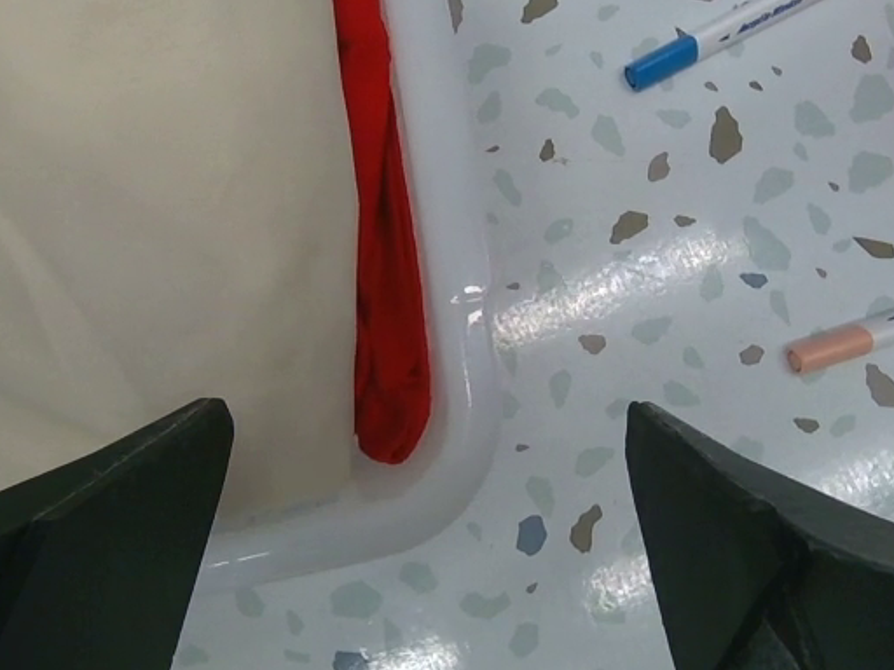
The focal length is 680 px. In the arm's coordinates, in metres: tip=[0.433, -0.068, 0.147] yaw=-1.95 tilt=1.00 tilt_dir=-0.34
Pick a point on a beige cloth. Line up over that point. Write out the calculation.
Beige cloth: at (124, 178)
Spot straight below the gripper: (438, 413)
Gap right in the picture ≈ -0.071 m
Gap up in the picture ≈ 0.054 m
Picture right, in the arm's axes = (cos(yaw), sin(yaw)) = (cos(-1.95), sin(-1.95)) = (-0.370, -0.929)
Picture up, in the arm's axes = (-sin(yaw), cos(yaw)) = (0.929, -0.370)
Move = gap right · picture right + gap up · picture up = -0.071 · (-0.370, -0.929) + 0.054 · (0.929, -0.370) = (0.076, 0.046) m
New position = tip + move = (0.433, -0.068) + (0.076, 0.046) = (0.509, -0.022) m
Distance to move = √(0.076² + 0.046²) = 0.089 m
Already lined up (within 0.02 m)? 0.089 ≥ 0.02, so no
